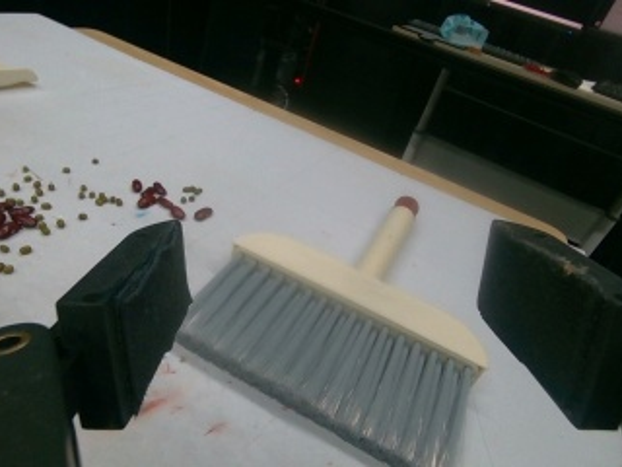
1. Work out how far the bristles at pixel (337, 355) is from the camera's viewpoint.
224 mm
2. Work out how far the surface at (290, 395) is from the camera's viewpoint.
201 mm
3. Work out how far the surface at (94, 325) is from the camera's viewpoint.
62 mm
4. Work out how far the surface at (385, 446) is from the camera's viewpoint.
192 mm
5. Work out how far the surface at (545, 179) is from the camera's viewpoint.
1648 mm
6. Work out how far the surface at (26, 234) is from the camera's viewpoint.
246 mm
